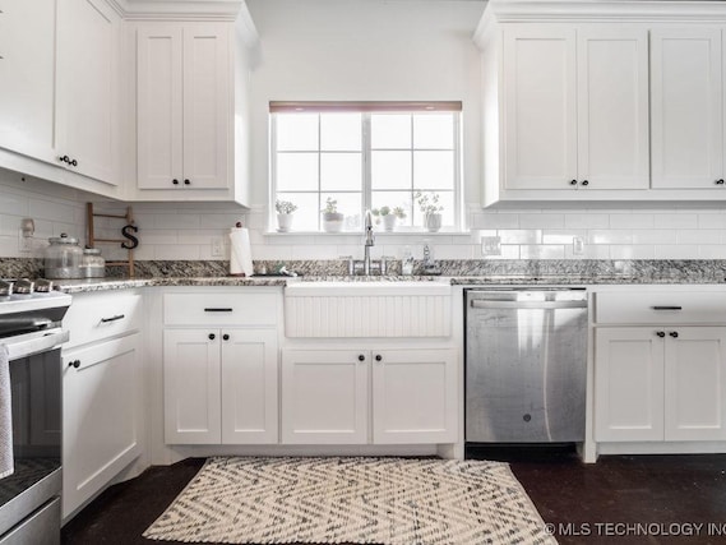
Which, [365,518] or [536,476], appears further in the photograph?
[536,476]

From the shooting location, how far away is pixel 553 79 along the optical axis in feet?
7.55

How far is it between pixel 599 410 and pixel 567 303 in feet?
1.86

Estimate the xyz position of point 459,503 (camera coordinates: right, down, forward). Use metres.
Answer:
(0.41, 0.97, 1.71)

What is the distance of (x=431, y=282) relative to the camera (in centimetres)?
205

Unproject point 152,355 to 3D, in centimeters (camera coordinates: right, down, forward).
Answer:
(-104, 41, 203)

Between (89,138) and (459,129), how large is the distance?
2.12 metres

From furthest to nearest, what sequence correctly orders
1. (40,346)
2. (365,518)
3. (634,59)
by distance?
1. (634,59)
2. (365,518)
3. (40,346)

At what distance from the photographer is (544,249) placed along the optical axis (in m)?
2.65

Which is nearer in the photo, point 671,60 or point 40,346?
point 40,346

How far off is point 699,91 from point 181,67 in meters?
2.92

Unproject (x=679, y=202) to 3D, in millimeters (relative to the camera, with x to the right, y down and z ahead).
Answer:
(1967, -437, 2522)

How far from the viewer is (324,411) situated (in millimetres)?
2026

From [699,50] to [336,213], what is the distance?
2.29 meters

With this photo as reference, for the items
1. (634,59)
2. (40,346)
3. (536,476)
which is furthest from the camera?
(634,59)

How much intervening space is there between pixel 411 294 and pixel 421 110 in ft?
4.52

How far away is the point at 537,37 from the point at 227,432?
2.69m

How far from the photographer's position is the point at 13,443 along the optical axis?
1.14m

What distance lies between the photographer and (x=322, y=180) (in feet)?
9.15

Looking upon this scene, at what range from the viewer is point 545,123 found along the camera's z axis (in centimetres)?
231

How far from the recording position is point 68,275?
2065mm

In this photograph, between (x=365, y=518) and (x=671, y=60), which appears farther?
(x=671, y=60)

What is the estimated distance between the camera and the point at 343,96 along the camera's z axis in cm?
269
